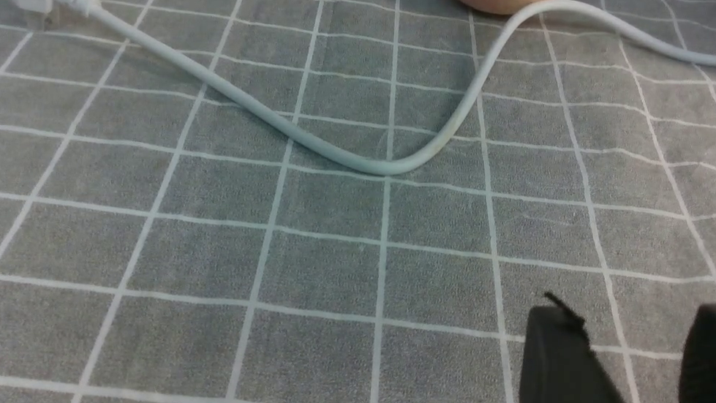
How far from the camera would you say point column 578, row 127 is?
35.3 centimeters

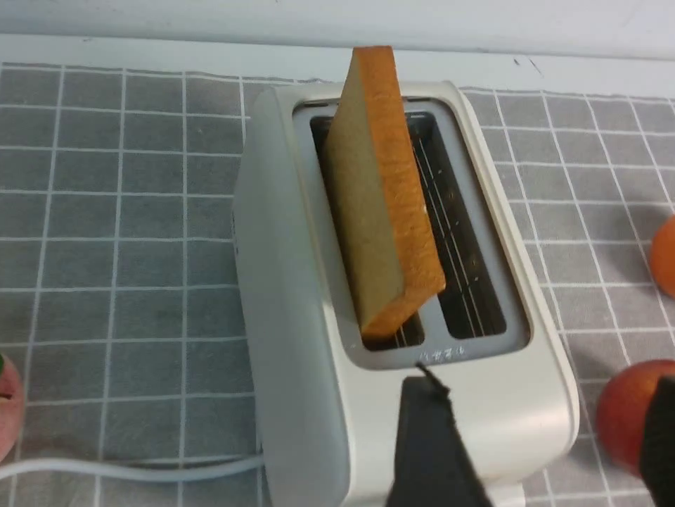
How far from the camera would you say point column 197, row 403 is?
41.4 centimeters

